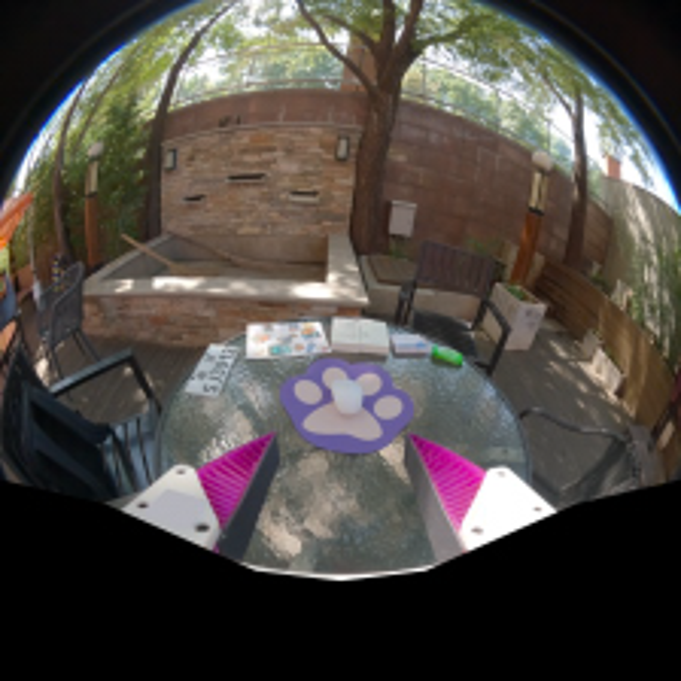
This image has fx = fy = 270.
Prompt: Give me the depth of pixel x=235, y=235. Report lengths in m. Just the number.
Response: 3.0

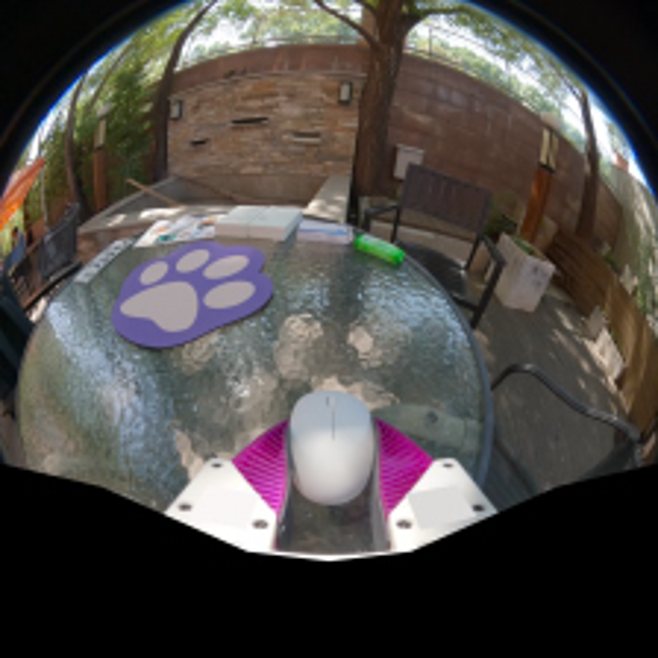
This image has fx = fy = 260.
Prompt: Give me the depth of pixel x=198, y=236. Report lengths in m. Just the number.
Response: 0.5

